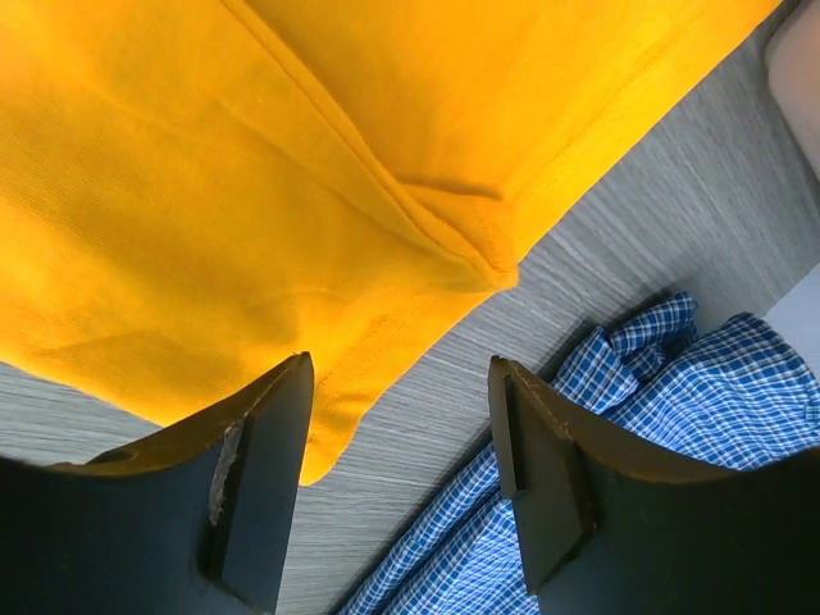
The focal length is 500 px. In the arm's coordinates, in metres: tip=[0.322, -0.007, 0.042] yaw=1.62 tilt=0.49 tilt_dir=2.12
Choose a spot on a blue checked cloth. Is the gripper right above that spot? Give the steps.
Blue checked cloth: pixel (730, 397)
Where the gripper would land: (373, 323)
Gap right in the image ≈ 0.147 m
Gap up in the image ≈ -0.057 m
Image right, in the arm's axes = (cos(yaw), sin(yaw)) = (cos(1.62), sin(1.62)) = (-0.049, 0.999)
Image up, in the arm's axes = (-sin(yaw), cos(yaw)) = (-0.999, -0.049)
Move = gap right · image right + gap up · image up = 0.147 · (-0.049, 0.999) + (-0.057) · (-0.999, -0.049) = (0.050, 0.150) m
Goal = tip + move = (0.322, -0.007) + (0.050, 0.150) = (0.372, 0.143) m
Length of the move = √(0.050² + 0.150²) = 0.158 m
Lined up (within 0.02 m)? 0.158 ≥ 0.02, so no
